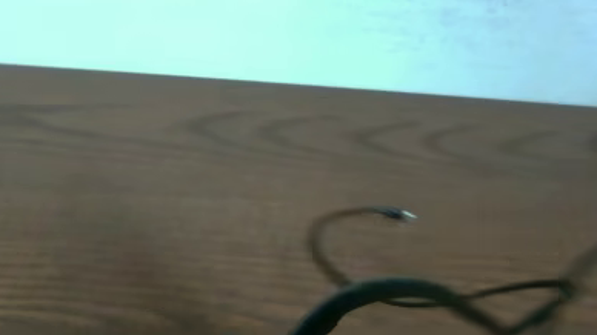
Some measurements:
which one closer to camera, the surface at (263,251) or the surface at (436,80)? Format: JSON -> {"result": "surface at (263,251)"}
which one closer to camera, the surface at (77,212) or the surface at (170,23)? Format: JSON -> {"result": "surface at (77,212)"}
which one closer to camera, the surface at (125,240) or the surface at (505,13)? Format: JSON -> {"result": "surface at (125,240)"}
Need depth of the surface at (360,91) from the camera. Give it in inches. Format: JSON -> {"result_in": 27.4}
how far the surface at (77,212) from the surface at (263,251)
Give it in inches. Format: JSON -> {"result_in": 7.2}
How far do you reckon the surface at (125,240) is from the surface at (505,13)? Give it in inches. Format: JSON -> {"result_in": 20.8}
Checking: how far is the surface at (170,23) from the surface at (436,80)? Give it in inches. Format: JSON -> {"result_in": 14.3}
